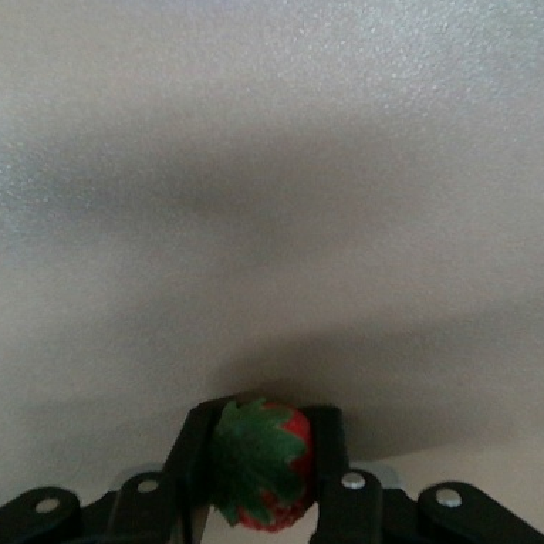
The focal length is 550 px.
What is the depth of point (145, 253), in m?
0.14
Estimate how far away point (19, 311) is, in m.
0.15
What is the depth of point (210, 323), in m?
0.15
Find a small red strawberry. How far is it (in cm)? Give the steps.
Pixel: (262, 446)
Edges: (212, 465), (313, 465)
Size in pixels = 313 - 212 = 101 px
Real size ≈ 2.5 cm
Depth = focal length × real size / size in pixels = 550 × 2.5 / 101 = 13.6 cm
